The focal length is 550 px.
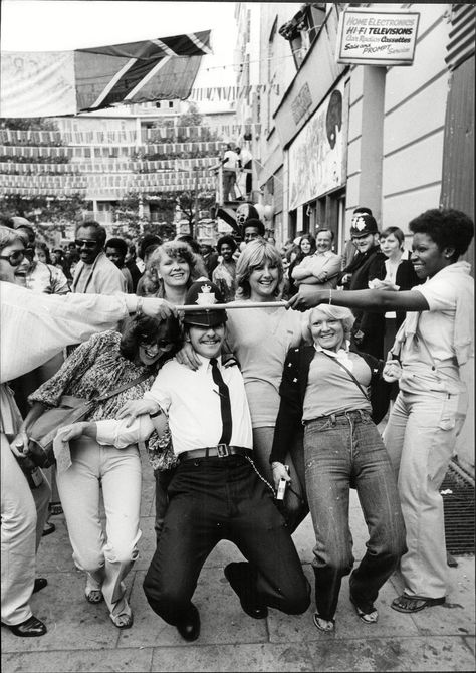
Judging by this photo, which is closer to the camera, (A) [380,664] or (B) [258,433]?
(A) [380,664]

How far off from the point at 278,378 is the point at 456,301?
3.29 feet

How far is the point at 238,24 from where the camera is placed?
3250cm

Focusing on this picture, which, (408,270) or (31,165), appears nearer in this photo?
(408,270)

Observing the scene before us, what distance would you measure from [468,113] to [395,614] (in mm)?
3396

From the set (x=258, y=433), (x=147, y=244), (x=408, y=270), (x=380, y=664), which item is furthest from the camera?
(x=147, y=244)

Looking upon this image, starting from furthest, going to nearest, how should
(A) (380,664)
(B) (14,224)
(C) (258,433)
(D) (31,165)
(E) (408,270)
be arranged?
(D) (31,165), (B) (14,224), (E) (408,270), (C) (258,433), (A) (380,664)

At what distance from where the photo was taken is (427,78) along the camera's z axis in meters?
5.46

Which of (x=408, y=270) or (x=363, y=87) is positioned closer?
(x=408, y=270)

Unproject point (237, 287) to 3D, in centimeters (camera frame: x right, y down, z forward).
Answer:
(0, -29, 323)

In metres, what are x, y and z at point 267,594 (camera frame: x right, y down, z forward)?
(0.14, 1.22, 2.60)

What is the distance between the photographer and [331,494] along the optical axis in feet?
8.72

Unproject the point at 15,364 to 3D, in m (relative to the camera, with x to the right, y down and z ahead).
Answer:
(-0.98, 0.12, 2.43)

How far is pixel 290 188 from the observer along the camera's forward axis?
54.8ft

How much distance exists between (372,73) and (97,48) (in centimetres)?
380

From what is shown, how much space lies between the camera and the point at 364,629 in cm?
270

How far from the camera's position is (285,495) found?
2.94m

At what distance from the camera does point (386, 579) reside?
2.70 meters

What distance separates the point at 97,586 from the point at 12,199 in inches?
1120

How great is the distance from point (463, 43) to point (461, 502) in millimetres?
3535

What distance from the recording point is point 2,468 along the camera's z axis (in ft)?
8.13

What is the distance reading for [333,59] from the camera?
29.9 feet

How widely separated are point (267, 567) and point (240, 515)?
0.26 meters
